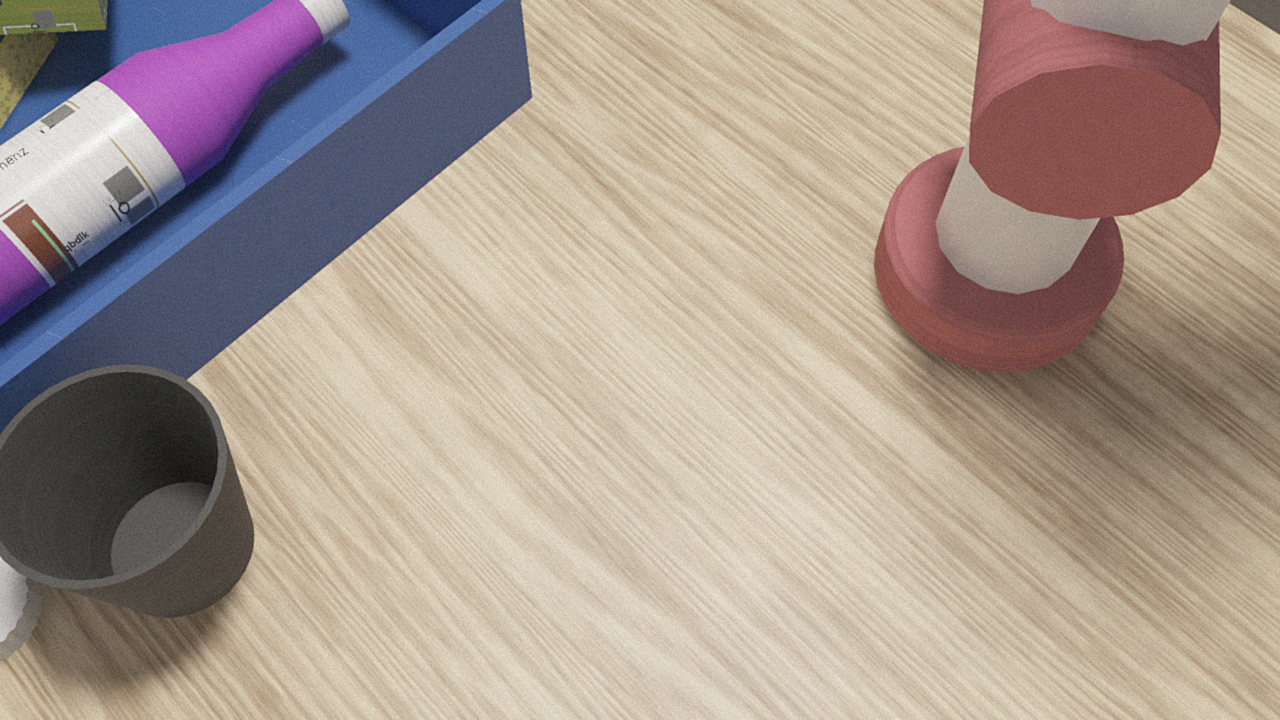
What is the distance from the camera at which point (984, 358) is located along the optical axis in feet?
1.706

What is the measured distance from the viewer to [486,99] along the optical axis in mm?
576

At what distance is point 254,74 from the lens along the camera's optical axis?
562mm

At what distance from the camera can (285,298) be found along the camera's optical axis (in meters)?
0.550

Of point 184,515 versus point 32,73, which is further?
point 32,73

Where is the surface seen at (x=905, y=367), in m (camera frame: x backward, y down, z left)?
(-0.534, 0.003, -0.120)

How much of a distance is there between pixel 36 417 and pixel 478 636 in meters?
0.186

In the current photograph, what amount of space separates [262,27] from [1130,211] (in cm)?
39.7

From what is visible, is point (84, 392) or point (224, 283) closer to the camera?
point (84, 392)

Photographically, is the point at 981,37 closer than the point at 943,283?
Yes

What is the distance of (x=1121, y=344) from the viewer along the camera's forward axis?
540 mm

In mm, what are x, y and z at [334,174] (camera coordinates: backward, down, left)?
(-521, -82, 134)

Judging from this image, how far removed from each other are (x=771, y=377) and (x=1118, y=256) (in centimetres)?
16.1

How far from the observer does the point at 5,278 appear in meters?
0.506

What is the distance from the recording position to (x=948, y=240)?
0.513 m

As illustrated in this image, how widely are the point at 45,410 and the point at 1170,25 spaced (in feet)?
1.349

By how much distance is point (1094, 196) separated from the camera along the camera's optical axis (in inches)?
16.76

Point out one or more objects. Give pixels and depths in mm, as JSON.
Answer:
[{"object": "cup", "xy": [124, 493], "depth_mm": 490}]
